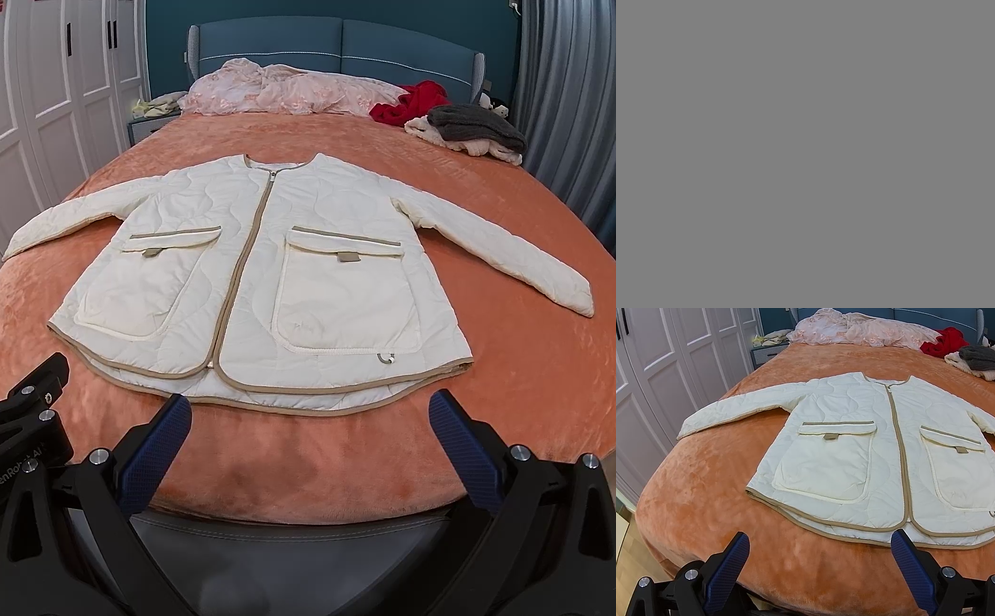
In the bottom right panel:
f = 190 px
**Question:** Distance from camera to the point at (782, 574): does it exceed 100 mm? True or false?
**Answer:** True.

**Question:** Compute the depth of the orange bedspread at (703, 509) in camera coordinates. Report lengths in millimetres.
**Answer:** Its depth is about 305 mm.

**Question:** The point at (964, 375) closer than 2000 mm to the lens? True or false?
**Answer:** True.

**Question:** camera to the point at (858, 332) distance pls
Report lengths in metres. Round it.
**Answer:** The point at (858, 332) sits about 1.12 m away.

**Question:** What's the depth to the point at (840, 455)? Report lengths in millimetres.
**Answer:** I'd estimate 326 mm.

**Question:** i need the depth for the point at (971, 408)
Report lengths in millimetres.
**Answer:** That's 385 mm.

